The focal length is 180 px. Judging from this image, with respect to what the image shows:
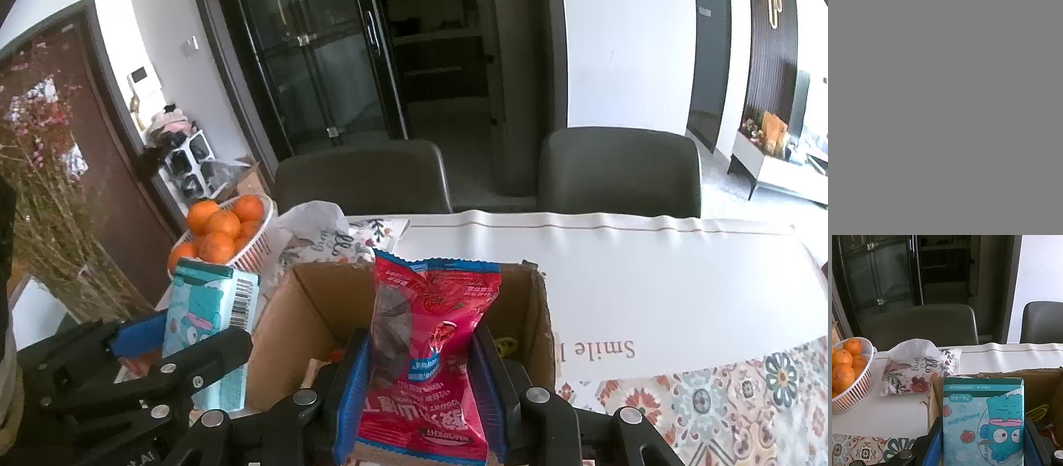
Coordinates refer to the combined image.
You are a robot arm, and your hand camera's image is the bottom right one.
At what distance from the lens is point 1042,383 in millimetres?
272

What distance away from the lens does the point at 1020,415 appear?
94mm

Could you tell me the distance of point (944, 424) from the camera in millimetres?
98

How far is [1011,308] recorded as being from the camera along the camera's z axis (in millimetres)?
1350

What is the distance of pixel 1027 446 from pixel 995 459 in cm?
2.1

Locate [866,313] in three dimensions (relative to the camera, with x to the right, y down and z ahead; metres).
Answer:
(-0.783, -0.367, 1.527)

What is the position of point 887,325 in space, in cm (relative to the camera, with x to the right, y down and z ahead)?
(-20.0, -8.5, 56.1)

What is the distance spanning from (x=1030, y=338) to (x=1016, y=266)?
2.696ft

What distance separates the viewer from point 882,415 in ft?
1.285

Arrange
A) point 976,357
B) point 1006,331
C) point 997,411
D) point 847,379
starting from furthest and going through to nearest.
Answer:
point 1006,331, point 976,357, point 847,379, point 997,411

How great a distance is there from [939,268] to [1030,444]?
3.241 meters

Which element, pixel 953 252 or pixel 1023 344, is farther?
pixel 953 252

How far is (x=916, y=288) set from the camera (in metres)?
1.369

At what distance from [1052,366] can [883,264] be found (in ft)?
4.534

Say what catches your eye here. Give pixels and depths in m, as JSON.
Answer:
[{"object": "floral cloth bag", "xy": [916, 368], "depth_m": 0.415}, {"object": "teal tissue pack", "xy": [984, 431], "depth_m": 0.093}]

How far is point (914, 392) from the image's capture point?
43.6 cm

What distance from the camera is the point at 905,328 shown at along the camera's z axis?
0.562 metres

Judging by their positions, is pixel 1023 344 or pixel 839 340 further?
pixel 839 340
